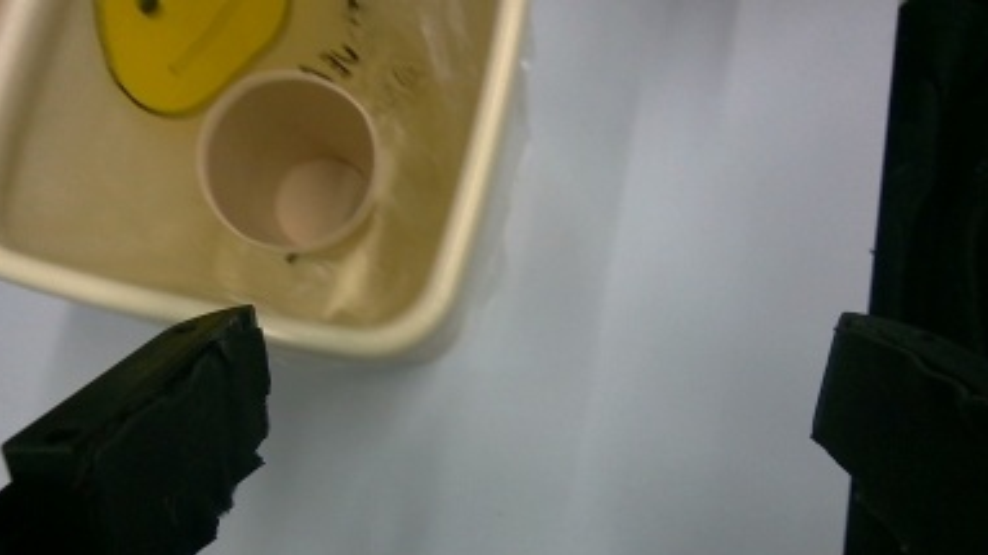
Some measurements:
Q: Does the small round tan cup at (x=287, y=145) have a width larger than 100 mm? Return JSON.
A: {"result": false}
Q: Which one is closer up, the yellow smiley sticker at (x=181, y=45) or the small round tan cup at (x=287, y=145)? Return JSON.
A: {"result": "yellow smiley sticker"}
